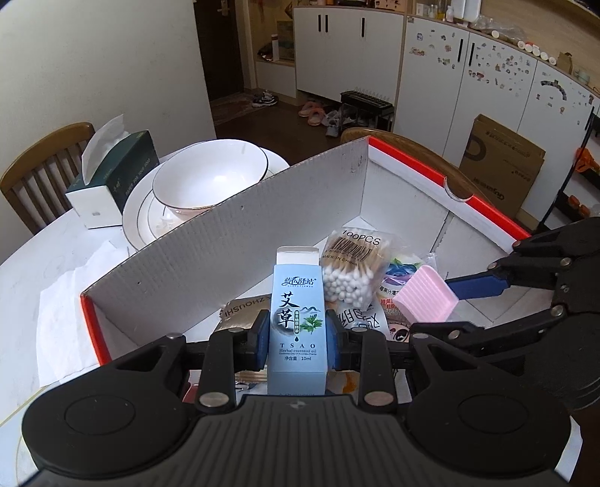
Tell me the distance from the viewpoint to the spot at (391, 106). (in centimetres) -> 160.2 cm.
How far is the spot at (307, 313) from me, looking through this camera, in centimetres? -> 14.5 cm.
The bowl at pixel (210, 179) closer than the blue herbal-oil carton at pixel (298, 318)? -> No.
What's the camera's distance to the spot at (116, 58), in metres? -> 0.655 m.
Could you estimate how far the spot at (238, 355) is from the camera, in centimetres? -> 9.9 cm.
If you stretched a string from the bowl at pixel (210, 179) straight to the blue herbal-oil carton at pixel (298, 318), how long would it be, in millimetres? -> 200 mm.
